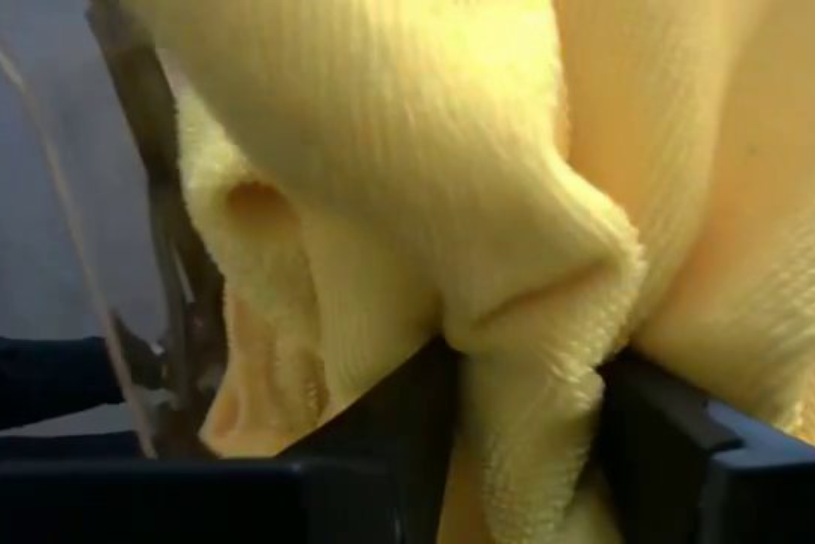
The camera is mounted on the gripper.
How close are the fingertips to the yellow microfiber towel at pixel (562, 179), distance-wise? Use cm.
Estimated at 5.0 cm.
